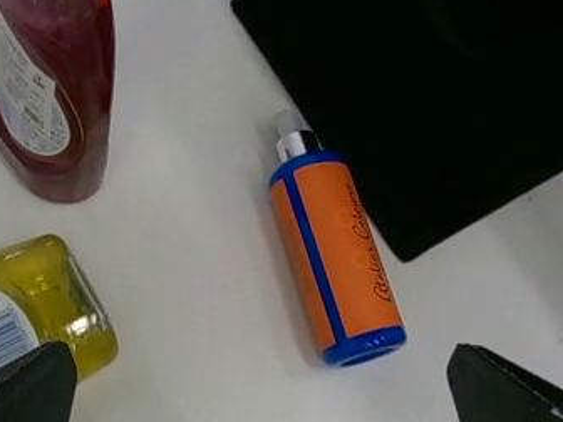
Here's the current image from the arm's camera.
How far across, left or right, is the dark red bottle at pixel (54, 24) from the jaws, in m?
Left 0.098 m.
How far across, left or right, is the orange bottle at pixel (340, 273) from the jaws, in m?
Right 0.042 m.
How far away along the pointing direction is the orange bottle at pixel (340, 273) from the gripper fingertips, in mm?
About 181 mm.
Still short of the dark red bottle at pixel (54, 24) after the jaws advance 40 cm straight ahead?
No.
